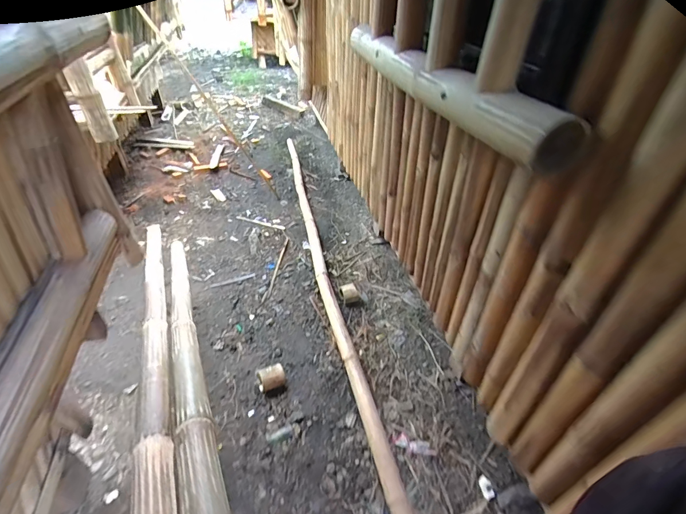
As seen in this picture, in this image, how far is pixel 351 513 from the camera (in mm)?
1203

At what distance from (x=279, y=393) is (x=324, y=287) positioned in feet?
2.06

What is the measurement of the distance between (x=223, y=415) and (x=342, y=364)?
0.53m

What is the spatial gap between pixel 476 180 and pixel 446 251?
0.685ft

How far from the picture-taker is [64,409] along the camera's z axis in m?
1.04

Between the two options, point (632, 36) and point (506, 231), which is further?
point (506, 231)

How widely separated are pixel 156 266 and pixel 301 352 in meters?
0.76

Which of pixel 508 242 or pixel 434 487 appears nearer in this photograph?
pixel 508 242

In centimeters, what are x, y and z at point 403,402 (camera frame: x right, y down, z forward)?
(26.2, 63.4, 156.5)

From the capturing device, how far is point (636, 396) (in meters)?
0.42

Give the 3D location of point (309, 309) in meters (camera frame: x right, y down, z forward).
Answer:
(-0.173, 0.276, 1.868)

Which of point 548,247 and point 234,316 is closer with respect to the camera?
point 548,247

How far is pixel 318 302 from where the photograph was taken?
1.91 meters

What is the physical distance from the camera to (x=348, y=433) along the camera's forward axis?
1405 millimetres

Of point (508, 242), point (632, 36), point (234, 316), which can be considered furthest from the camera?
point (234, 316)

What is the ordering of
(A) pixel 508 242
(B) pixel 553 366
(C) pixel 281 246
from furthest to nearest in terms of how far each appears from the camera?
(C) pixel 281 246
(A) pixel 508 242
(B) pixel 553 366

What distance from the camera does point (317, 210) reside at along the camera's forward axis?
112.51 inches

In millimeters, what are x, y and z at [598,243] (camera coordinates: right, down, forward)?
(311, -16, 437)

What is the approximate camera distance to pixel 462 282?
0.77 m

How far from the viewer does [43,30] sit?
58.2cm

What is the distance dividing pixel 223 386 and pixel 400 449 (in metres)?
0.76

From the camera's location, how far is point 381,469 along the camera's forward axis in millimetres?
1274

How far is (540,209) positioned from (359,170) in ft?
3.36
